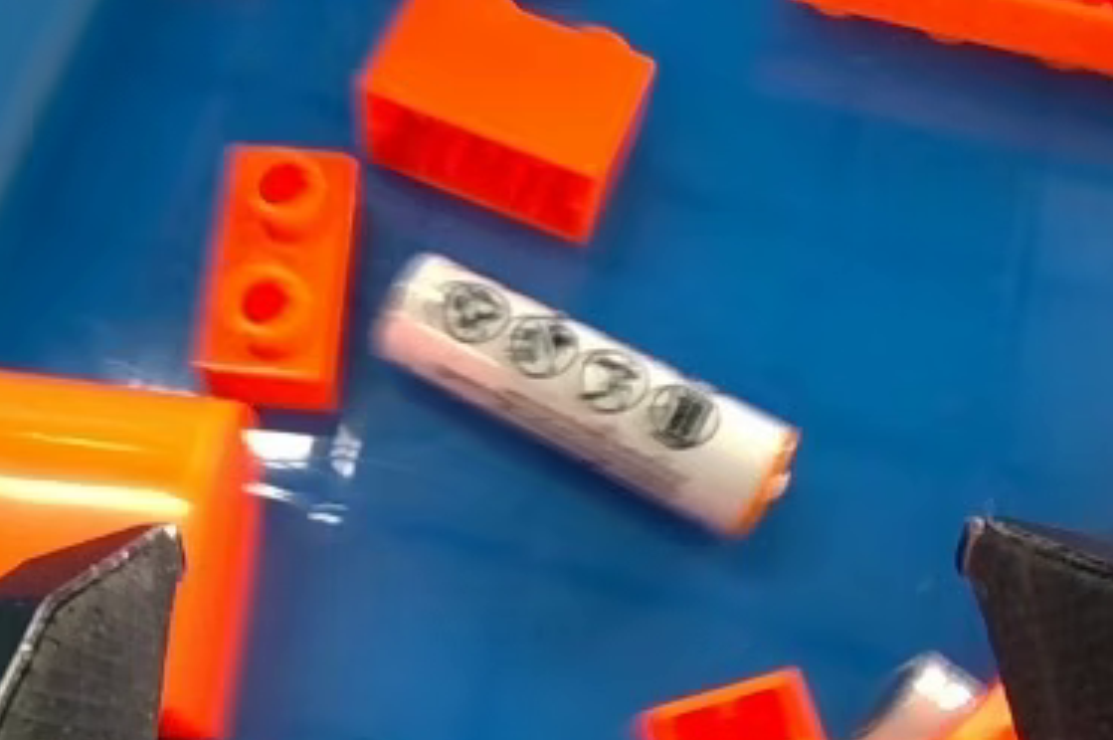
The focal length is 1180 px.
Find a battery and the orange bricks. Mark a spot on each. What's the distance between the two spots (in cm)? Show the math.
Battery: at (586, 389), depth ≈ 14.5 cm
Orange bricks: at (508, 93), depth ≈ 15.6 cm
Offset across the image ≈ 4.1 cm
Depth offset = 15.6 − 14.5 = 1.1 cm
Total distance = √(offset across the image² + depth offset²) = √(4.1² + 1.1²) = 4.2 cm
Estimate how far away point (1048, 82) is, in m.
0.17
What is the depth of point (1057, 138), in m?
0.17
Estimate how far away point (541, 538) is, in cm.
14.9
